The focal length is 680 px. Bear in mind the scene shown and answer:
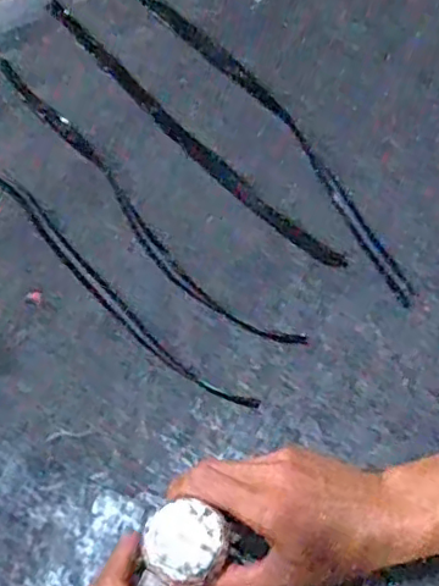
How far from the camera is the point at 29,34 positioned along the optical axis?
0.777m

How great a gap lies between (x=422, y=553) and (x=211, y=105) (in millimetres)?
500

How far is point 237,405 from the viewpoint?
1.957 feet

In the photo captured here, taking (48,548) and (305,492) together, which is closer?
(305,492)

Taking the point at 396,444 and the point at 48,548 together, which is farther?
the point at 396,444

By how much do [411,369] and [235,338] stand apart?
15.9 centimetres

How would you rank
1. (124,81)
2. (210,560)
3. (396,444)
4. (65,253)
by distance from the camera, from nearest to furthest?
1. (210,560)
2. (396,444)
3. (65,253)
4. (124,81)

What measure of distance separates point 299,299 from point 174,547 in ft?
0.997

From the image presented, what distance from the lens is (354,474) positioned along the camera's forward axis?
438 millimetres

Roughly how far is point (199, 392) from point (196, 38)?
41.1cm

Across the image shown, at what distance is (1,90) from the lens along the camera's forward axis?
2.455 feet

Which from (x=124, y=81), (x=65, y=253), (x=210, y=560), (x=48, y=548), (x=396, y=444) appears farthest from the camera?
(x=124, y=81)

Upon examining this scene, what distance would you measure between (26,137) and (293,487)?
19.18 inches

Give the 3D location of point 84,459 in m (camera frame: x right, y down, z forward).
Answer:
(-0.116, 0.143, 0.569)

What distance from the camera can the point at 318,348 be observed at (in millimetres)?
618

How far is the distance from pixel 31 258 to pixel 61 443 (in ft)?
0.616

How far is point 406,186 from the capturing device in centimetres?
71.1

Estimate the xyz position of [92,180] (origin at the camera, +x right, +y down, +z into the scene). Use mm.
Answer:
(-131, -115, 697)

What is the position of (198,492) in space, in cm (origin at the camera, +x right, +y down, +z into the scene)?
(-1.3, 12.2, 40.7)

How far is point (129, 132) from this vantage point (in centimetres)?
72.6

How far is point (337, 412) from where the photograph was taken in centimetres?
59.6

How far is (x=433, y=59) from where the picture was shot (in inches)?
29.63

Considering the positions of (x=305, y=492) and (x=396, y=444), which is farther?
(x=396, y=444)
